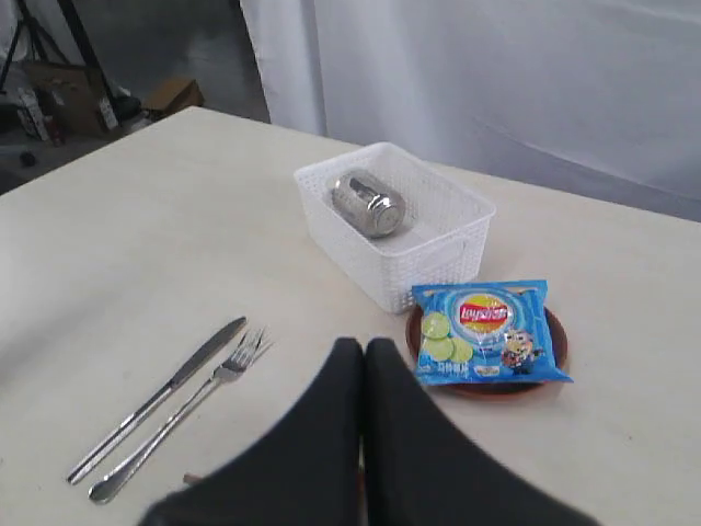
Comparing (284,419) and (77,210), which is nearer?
(284,419)

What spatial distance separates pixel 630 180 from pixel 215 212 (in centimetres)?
70.8

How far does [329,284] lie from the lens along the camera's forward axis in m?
0.63

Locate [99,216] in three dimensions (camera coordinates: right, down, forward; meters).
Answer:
(-0.365, -0.040, 0.790)

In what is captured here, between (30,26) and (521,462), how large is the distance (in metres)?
2.89

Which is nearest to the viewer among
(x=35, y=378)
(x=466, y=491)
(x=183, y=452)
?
(x=466, y=491)

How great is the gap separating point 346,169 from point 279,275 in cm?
16.3

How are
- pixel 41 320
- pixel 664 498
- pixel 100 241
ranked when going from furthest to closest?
pixel 100 241 → pixel 41 320 → pixel 664 498

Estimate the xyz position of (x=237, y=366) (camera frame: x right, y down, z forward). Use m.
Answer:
(-0.111, 0.121, 0.533)

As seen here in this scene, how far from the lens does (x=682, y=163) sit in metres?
0.88

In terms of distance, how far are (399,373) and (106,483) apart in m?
0.44

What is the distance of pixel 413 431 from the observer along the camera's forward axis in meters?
0.08

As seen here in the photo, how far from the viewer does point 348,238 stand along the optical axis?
57.3cm

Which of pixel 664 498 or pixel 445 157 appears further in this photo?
pixel 445 157

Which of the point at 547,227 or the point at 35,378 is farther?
the point at 547,227

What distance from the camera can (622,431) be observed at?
1.483 feet

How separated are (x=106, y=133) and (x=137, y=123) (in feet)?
0.48

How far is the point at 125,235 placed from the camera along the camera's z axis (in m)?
0.74

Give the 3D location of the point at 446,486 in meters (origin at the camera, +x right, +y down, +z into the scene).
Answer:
(0.011, 0.029, 0.064)

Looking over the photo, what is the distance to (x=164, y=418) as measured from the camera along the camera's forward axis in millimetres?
493

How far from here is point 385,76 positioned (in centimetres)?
106.0

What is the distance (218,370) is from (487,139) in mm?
756

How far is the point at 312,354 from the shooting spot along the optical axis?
1.780 ft
